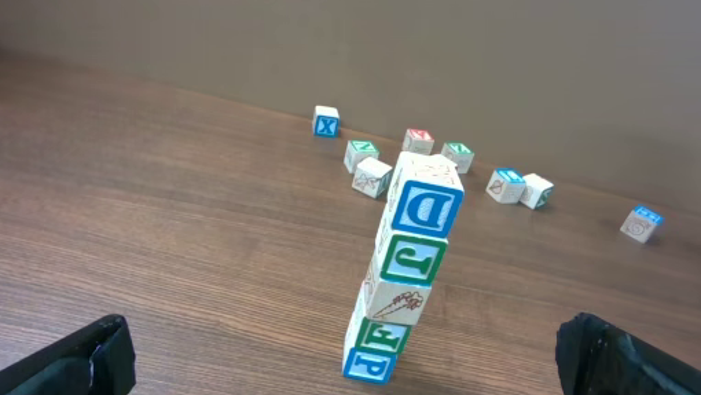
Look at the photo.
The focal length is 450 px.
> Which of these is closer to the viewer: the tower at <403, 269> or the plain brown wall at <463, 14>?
tower
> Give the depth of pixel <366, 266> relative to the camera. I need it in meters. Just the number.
0.383
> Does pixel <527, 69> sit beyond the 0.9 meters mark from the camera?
No
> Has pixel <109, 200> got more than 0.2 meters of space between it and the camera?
Yes
